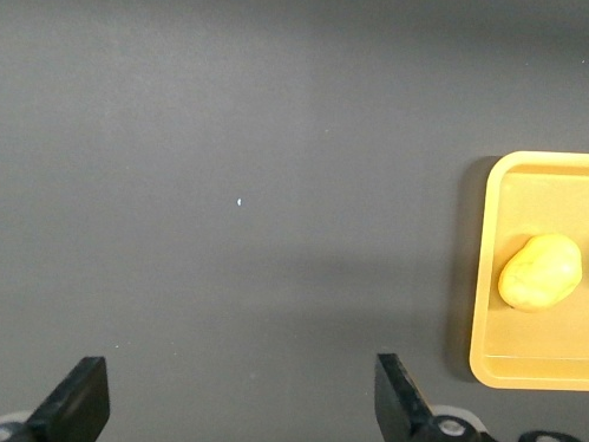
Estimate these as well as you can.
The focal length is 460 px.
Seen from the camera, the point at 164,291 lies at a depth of 0.514 metres.
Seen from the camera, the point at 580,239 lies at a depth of 0.533 metres.
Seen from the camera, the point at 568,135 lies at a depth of 0.518 metres.
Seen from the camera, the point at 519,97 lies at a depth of 0.509 metres.
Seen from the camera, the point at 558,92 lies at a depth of 0.511 metres.
